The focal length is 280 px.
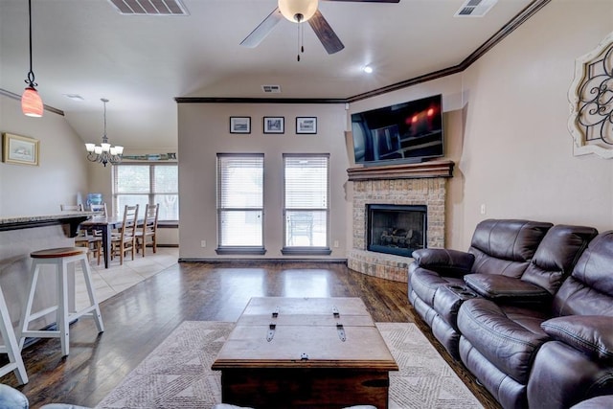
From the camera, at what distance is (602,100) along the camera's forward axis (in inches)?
82.7

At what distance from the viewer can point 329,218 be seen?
5.31m

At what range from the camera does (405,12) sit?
9.34 feet

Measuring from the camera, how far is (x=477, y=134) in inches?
142

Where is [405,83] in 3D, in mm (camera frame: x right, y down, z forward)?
(1557, -1896, 4469)

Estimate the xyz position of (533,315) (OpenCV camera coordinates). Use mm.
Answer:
(1565, 764, 1957)

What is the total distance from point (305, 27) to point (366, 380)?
3.29 metres

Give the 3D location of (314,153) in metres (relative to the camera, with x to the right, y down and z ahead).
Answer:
(0.15, -0.95, 5.30)

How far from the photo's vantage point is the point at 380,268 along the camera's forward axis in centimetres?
448

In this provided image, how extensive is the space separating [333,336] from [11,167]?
22.6ft

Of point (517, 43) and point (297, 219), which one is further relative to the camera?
point (297, 219)

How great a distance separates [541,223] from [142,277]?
5136 mm

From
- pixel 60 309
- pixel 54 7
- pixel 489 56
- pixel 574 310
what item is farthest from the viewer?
pixel 489 56

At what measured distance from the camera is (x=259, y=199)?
213 inches

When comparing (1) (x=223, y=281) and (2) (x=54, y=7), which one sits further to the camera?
(1) (x=223, y=281)

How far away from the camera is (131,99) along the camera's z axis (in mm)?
5512

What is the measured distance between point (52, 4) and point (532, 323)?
484cm

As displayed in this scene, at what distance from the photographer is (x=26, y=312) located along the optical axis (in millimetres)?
2189

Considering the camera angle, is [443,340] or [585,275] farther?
[443,340]

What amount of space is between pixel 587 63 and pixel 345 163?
3.41m

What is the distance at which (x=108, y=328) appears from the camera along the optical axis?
276 cm

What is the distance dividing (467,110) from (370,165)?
62.8 inches

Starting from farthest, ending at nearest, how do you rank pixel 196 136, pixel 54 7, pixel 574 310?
pixel 196 136, pixel 54 7, pixel 574 310
